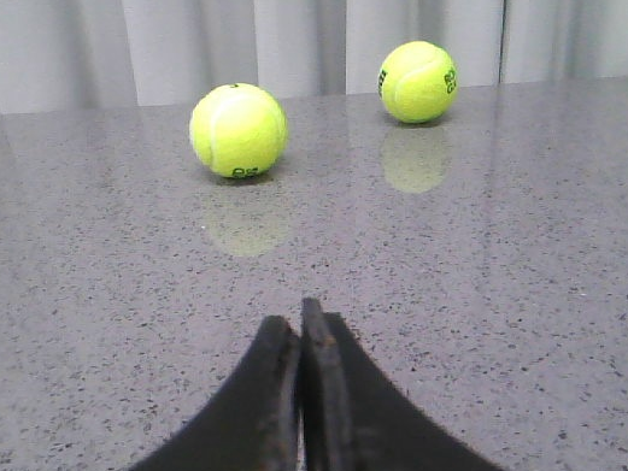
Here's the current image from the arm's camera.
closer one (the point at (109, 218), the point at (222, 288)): point at (222, 288)
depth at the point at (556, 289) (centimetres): 28.3
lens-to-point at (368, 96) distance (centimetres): 64.6
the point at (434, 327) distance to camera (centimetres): 26.4
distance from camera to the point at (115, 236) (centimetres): 37.1
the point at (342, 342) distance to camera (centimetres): 10.6
